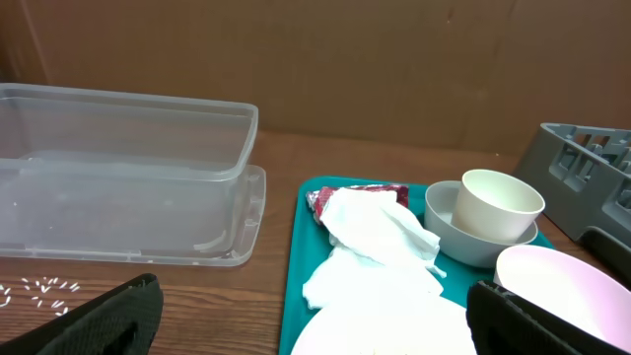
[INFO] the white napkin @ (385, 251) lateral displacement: Right by 6.9 centimeters.
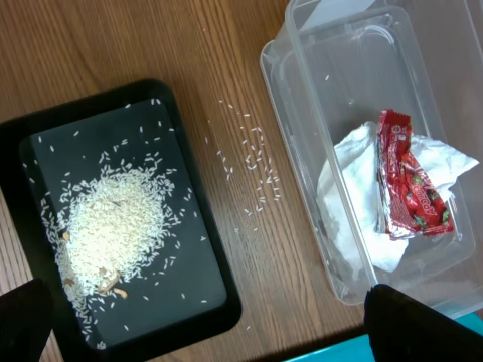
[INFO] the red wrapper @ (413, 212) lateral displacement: Right by 20.6 centimeters.
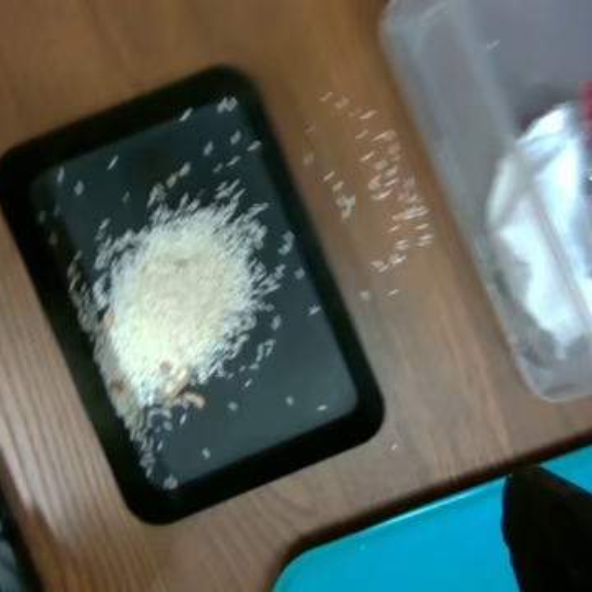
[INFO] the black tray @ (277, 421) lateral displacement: Right by 1.8 centimeters.
